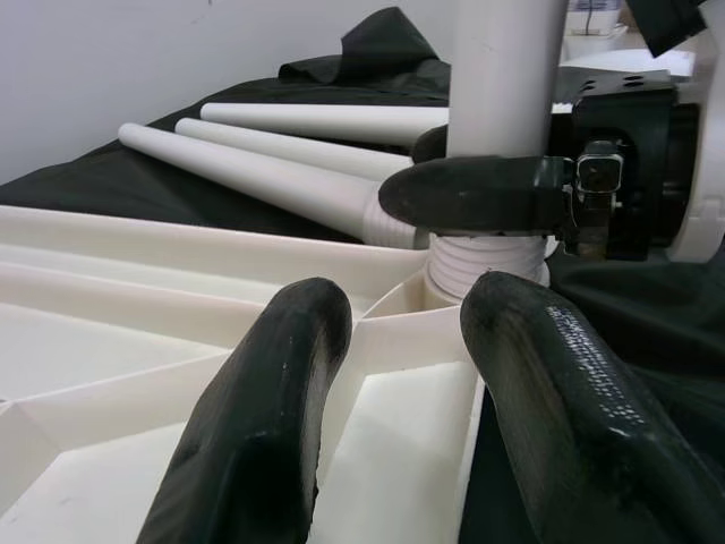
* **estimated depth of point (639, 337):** 16.3 centimetres
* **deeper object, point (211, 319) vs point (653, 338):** point (211, 319)
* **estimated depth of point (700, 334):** 16.0 centimetres
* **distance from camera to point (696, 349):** 15.5 centimetres
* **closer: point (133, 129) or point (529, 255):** point (529, 255)
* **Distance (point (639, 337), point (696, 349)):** 1.7 centimetres
